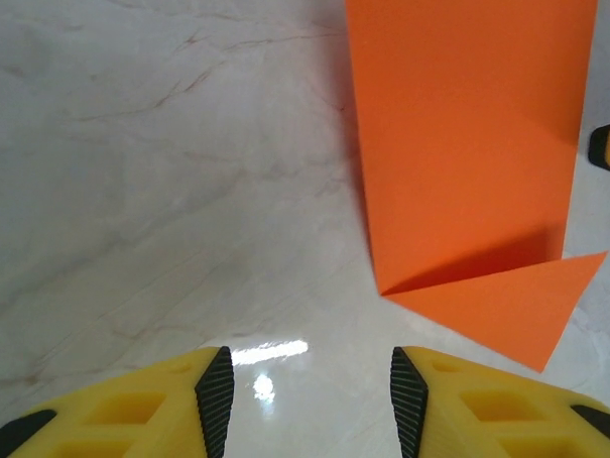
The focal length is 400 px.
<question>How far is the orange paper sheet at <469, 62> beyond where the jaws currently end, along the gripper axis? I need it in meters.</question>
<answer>0.065</answer>
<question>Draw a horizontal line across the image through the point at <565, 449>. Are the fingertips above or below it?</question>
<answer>above</answer>
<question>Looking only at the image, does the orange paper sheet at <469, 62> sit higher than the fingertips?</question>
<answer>yes</answer>
